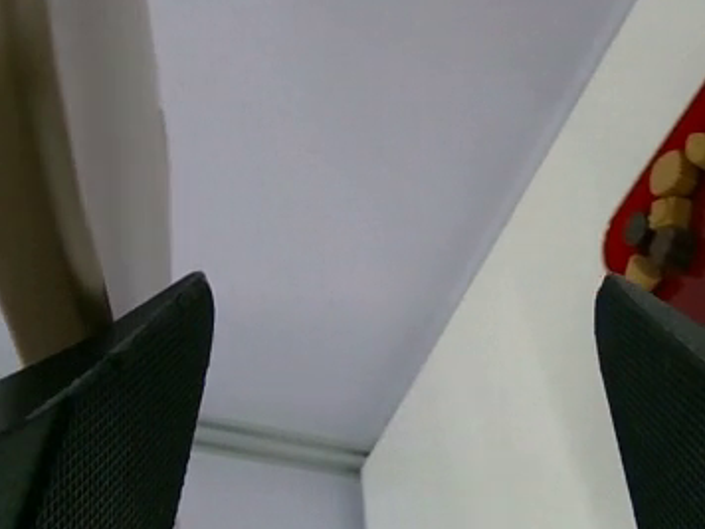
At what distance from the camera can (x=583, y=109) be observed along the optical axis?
627 millimetres

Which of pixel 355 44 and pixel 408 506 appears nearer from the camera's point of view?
pixel 355 44

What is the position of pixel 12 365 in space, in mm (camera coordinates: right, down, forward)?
(-342, 100, 827)

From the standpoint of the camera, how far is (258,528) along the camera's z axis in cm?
84.7

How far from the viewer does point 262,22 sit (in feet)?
2.02

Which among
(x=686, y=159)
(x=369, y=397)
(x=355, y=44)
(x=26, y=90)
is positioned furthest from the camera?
(x=369, y=397)

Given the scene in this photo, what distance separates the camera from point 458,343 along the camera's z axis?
753mm

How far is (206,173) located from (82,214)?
0.61 meters

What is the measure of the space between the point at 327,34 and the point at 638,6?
9.82 inches

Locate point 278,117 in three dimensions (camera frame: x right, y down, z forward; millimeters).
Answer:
(-63, -127, 670)

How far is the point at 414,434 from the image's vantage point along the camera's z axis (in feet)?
2.62

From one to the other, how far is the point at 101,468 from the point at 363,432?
2.786ft

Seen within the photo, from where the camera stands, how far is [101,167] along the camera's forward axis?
4.58 inches

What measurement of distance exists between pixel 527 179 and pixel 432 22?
18.0 cm

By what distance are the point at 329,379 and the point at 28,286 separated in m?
0.78

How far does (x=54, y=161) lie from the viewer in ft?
0.31

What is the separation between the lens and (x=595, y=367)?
528mm

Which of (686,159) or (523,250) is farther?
(523,250)

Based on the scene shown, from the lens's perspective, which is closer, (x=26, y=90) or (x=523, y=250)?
(x=26, y=90)

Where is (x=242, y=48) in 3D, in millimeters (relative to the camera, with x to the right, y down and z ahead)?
(-89, -175, 629)

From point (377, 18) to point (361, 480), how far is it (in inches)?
21.62

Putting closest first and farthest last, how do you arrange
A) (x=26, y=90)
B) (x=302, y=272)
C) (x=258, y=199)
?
(x=26, y=90)
(x=258, y=199)
(x=302, y=272)

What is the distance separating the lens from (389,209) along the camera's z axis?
734mm
